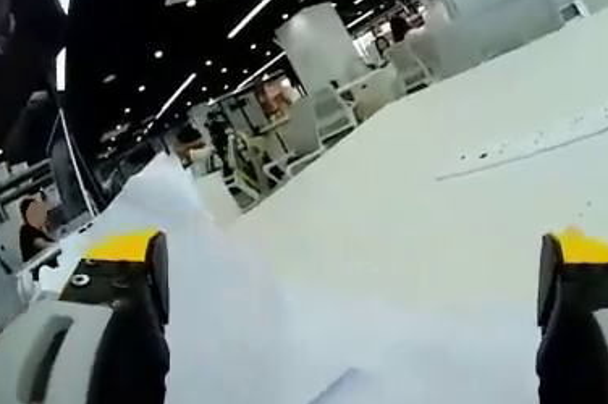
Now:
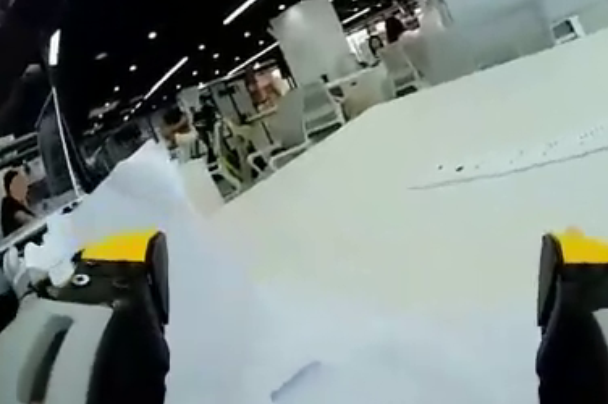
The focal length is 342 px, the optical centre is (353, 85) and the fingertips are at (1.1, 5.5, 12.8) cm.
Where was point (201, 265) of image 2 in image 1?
[219, 276]
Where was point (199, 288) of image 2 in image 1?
[219, 300]
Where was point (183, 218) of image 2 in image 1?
[198, 228]
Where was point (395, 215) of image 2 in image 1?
[418, 210]
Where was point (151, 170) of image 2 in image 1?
[164, 184]
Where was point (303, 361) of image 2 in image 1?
[332, 368]
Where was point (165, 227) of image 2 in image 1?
[168, 229]
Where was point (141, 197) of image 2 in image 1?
[153, 210]
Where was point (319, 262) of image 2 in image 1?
[342, 265]
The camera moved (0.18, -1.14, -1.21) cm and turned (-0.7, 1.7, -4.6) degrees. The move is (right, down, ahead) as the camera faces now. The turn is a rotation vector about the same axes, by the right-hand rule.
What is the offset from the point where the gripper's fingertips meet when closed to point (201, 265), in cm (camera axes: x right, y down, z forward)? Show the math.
Same point in image 1: (219, 276)
Lens distortion: too large to triangulate
Estimated depth: about 24.6 cm
Right of the camera: about -13.2 cm
Down from the camera: about 15.7 cm
Offset = (right, down, depth) - fingertips = (-13.2, 15.7, 24.6) - (1.1, 5.5, 12.8) = (-14.3, 10.2, 11.8) cm
Between the fingers? no
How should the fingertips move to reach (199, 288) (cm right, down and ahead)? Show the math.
Same point in image 1: (219, 300)
Lens distortion: too large to triangulate
Estimated depth: about 23.7 cm
Right of the camera: about -13.4 cm
Down from the camera: about 17.7 cm
Offset = (right, down, depth) - fingertips = (-13.4, 17.7, 23.7) - (1.1, 5.5, 12.8) = (-14.5, 12.2, 10.9) cm
Between the fingers? no
